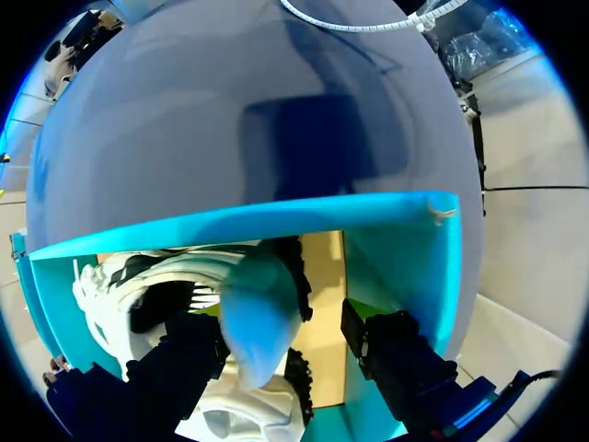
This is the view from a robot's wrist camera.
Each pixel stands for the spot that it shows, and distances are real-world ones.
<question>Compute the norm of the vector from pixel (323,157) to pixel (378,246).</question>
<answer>113mm</answer>
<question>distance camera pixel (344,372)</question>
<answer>192mm</answer>
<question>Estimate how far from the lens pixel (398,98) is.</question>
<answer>175mm</answer>
